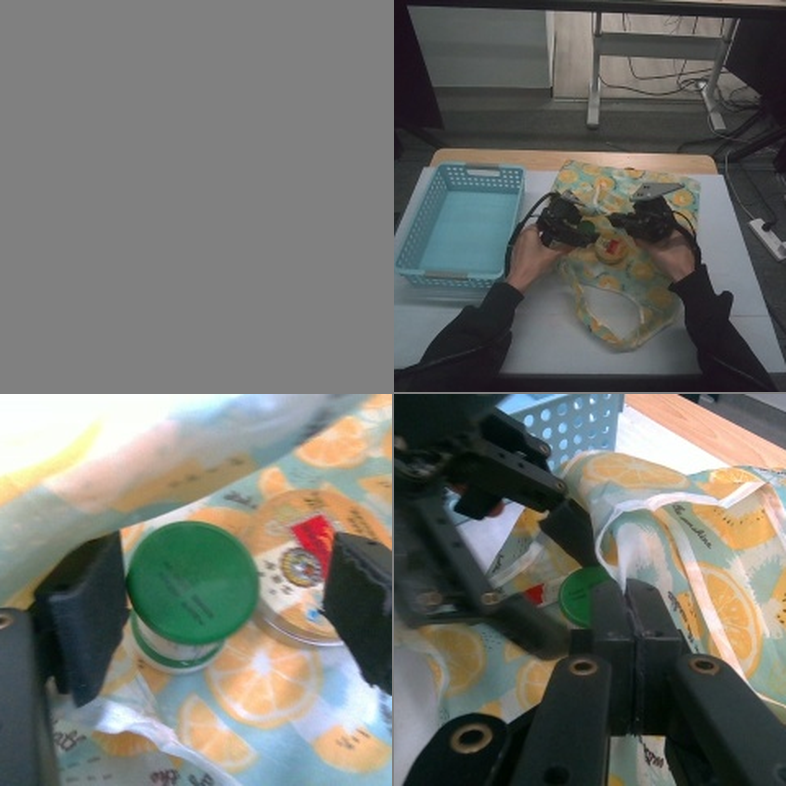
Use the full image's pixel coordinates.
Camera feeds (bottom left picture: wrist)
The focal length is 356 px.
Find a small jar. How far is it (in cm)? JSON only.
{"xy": [192, 590], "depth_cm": 10.8}
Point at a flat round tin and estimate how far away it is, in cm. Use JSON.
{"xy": [301, 579], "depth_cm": 14.6}
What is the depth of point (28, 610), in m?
0.08
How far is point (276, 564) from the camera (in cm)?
14.8
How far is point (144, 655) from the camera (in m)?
0.14
